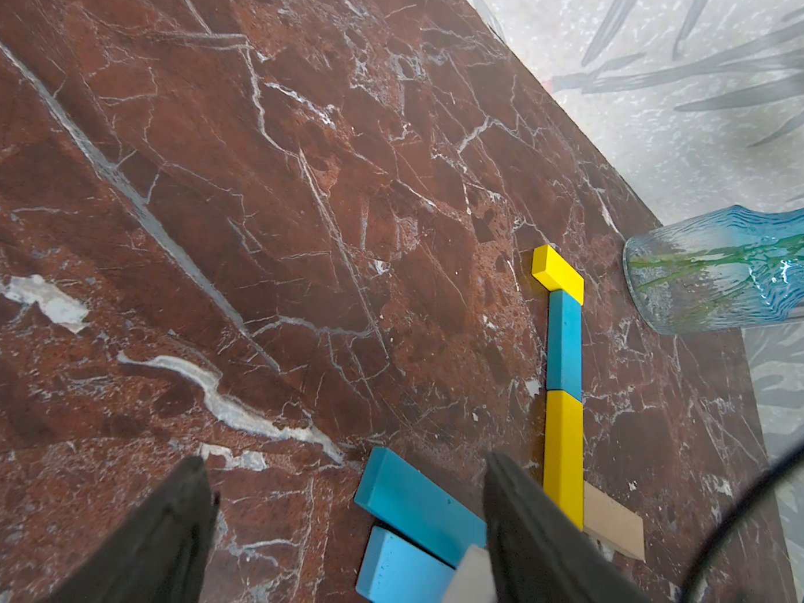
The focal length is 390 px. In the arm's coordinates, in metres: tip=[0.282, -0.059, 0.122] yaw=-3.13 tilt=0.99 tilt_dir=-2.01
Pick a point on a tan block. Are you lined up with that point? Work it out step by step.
Tan block: pixel (613, 523)
Spot straight below the gripper: (212, 448)
Offset right in the image ≈ 0.323 m
Offset up in the image ≈ -0.063 m
Image right, in the arm's axes = (cos(yaw), sin(yaw)) = (cos(-3.13), sin(-3.13)) = (-1.000, -0.012)
Image up, in the arm's axes = (-sin(yaw), cos(yaw)) = (0.012, -1.000)
Move = offset right × image right + offset up × image up = 0.323 × (-1.000, -0.012) + (-0.063) × (0.012, -1.000) = (-0.324, 0.059) m
Target = tip + move = (0.282, -0.059) + (-0.324, 0.059) = (-0.042, 0.000) m
Distance to move = √((-0.324)² + 0.059²) = 0.329 m
Lined up (within 0.02 m)? 0.329 ≥ 0.02, so no
